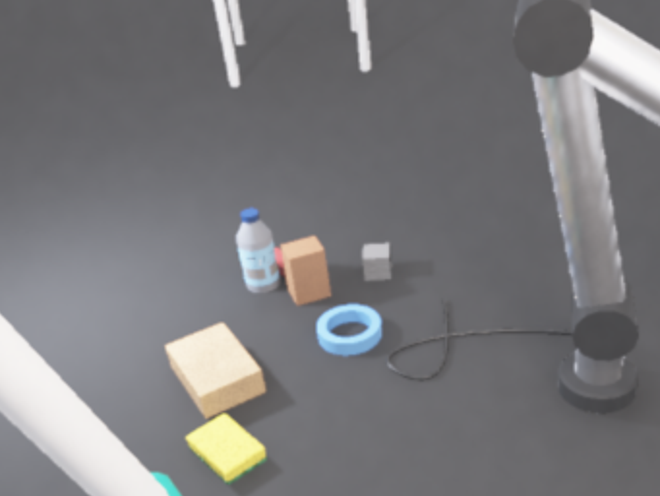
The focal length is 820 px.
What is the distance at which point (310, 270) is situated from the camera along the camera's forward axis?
4.675ft

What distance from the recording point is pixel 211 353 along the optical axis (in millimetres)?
1288

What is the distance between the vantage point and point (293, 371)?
4.257 feet

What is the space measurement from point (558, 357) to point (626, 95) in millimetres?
473

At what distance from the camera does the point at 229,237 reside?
168.9 centimetres

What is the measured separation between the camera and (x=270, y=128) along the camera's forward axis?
2142 millimetres

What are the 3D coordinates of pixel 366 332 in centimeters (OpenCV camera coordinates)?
(6.1, 13.7, 132.2)

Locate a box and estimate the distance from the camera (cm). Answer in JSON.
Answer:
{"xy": [306, 270], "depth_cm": 142.2}

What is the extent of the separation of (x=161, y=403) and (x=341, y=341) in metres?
0.30

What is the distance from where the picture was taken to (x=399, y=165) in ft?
6.16

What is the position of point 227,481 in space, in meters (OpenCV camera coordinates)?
(-0.139, 0.317, 1.103)

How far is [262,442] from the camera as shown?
1.17 metres

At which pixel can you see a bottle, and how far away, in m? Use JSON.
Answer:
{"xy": [258, 252], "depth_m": 1.458}

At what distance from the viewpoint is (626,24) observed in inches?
99.25
